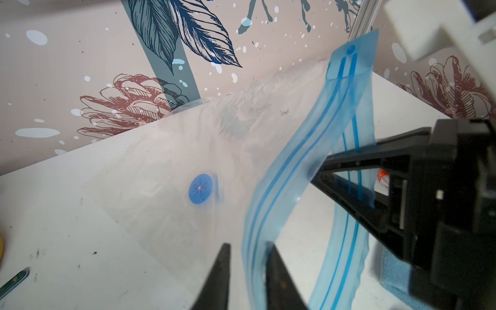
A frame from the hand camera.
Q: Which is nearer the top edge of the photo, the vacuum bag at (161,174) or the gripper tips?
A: the vacuum bag at (161,174)
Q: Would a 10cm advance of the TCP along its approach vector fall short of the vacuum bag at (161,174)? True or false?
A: true
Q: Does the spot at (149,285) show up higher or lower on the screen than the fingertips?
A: lower
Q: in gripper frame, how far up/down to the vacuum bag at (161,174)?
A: 11.7cm down
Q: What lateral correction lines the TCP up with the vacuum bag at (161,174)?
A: 18.0cm to the left
